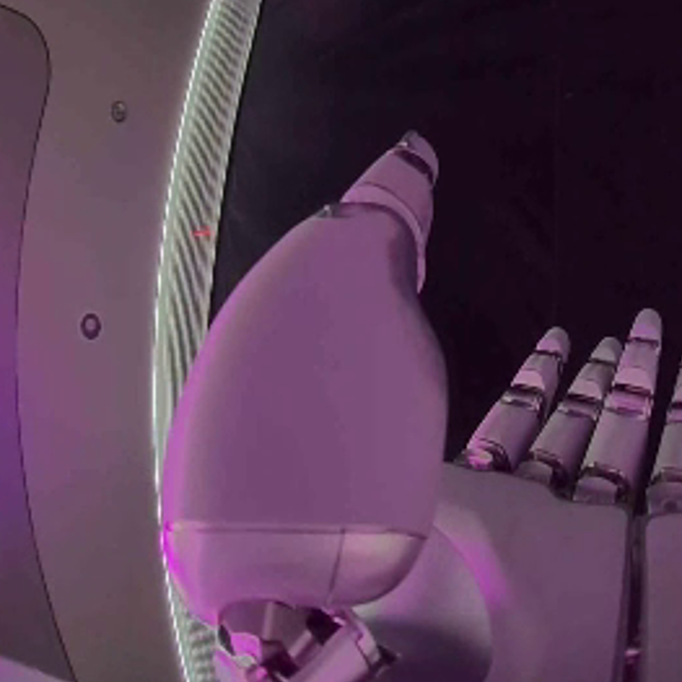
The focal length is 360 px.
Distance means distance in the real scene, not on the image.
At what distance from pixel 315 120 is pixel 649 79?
2.713 feet

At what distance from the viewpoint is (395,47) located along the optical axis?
69.8cm

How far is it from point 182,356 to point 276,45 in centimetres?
103.3

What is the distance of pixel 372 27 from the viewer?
0.76 meters

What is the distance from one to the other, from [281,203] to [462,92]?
2.028 feet

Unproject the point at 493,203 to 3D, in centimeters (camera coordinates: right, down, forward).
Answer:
(25.5, -18.5, 53.4)

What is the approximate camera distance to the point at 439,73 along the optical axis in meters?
0.61

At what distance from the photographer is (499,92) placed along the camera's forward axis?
0.51 m

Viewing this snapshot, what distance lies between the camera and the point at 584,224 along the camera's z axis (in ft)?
1.38

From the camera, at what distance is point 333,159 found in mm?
854

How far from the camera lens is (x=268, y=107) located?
113.4cm

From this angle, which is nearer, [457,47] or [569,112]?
[569,112]

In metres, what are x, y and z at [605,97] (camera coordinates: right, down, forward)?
(0.395, -0.297, 0.375)

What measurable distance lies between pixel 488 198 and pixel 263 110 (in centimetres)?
95.2

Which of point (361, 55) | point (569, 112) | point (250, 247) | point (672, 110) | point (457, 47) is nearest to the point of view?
point (672, 110)

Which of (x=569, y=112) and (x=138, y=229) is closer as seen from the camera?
(x=569, y=112)

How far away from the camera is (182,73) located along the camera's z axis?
125.9cm

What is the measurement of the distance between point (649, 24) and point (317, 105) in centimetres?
83.5

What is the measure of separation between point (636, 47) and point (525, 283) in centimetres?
37.4

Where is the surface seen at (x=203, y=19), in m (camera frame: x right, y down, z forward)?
(-0.677, -1.049, 1.243)

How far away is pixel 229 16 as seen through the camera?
1.28 metres

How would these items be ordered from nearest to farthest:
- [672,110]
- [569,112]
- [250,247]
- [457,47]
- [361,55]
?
[672,110] < [569,112] < [457,47] < [361,55] < [250,247]

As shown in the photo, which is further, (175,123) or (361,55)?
(175,123)
